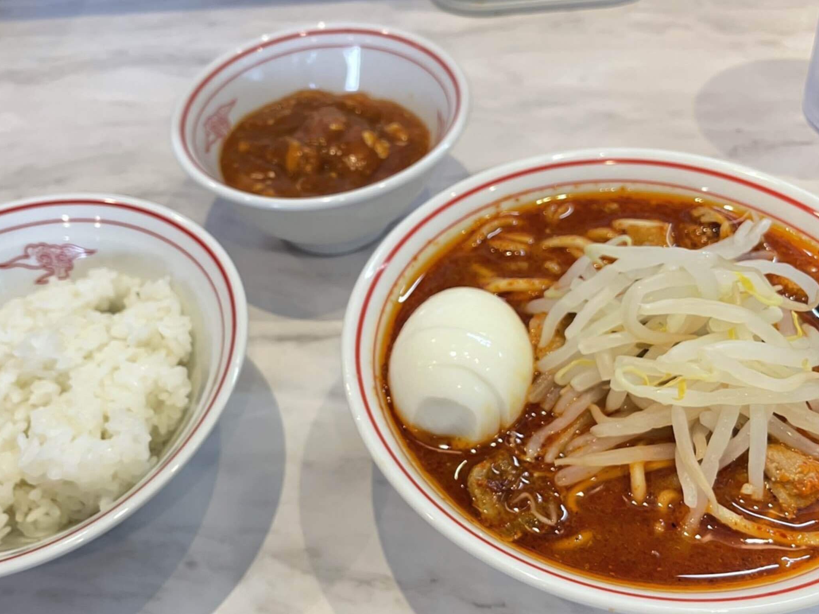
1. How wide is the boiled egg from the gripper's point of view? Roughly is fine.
2 in
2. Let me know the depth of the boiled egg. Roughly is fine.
11 in
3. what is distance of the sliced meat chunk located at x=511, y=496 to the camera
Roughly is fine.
10 in
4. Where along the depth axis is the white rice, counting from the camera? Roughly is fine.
11 in
